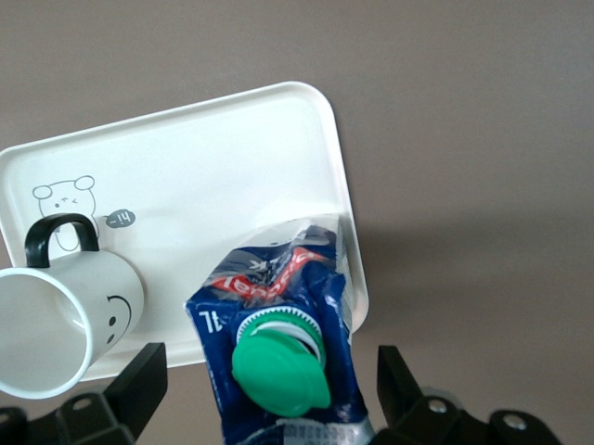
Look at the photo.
(1) how far the green cap near [279, 366] from the surface at [212, 144]
Use cm.
Solution: 23
(2) Which is farther away in this picture, the surface at [174, 143] or the surface at [269, 248]?
Solution: surface at [174, 143]
(3) Find the milk and give the pixel.
Solution: [279, 344]
(4) Based on this photo, what's the distance between the tray near [205, 158] and the surface at [564, 377] in cm?
Solution: 37
(5) i need the depth for the cup
Use cm.
Solution: 32
(6) depth of the surface at [564, 33]
Use cm.
Solution: 28
